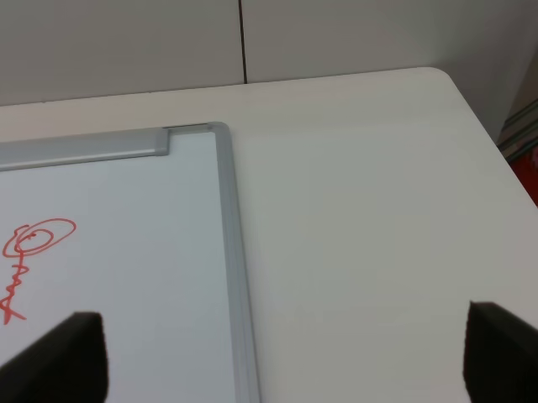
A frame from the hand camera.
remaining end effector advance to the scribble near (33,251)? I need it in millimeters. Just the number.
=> 325
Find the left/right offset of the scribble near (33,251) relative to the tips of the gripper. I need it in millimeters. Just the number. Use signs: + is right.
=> -209
